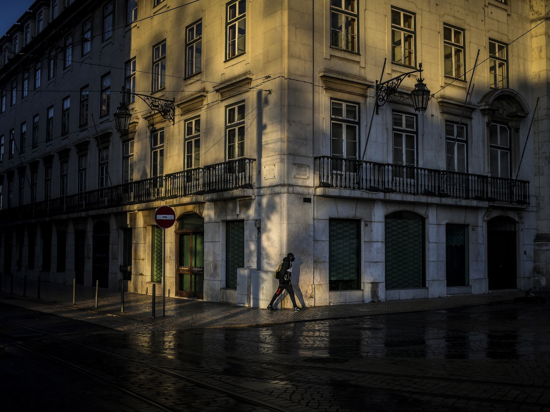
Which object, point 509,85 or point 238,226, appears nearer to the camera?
point 238,226

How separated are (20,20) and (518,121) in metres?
35.1

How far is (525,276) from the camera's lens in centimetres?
2519

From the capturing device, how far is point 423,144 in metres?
21.9

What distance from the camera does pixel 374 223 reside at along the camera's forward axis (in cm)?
2015

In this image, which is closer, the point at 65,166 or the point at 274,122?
the point at 274,122

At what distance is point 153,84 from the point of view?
25.7 metres

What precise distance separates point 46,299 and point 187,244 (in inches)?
224

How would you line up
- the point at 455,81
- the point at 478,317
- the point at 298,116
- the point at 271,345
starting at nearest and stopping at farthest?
the point at 271,345
the point at 478,317
the point at 298,116
the point at 455,81

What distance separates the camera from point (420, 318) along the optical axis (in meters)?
15.5

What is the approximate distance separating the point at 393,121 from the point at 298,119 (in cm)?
444

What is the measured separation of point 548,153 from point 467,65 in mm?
5933

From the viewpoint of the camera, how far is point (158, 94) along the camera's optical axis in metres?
25.0

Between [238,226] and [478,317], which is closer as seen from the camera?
[478,317]

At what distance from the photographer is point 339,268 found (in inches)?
761

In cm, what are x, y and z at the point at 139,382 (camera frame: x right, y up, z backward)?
(-183, -238, -779)

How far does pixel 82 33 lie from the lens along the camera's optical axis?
1301 inches

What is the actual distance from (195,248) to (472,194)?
11206mm

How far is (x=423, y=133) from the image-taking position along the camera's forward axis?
21.9 meters

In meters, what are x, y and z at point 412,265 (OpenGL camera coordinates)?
(5.07, -2.20, -21.31)

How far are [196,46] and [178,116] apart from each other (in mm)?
2846

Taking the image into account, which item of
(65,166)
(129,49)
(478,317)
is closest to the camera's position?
(478,317)

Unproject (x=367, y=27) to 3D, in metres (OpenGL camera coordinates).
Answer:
(3.29, 6.36, -20.59)
